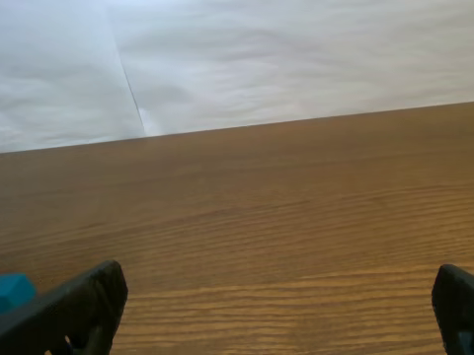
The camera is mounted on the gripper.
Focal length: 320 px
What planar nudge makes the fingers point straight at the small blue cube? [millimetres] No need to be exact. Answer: left 253 millimetres / down 159 millimetres
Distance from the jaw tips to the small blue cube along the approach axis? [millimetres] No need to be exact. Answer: 137 millimetres
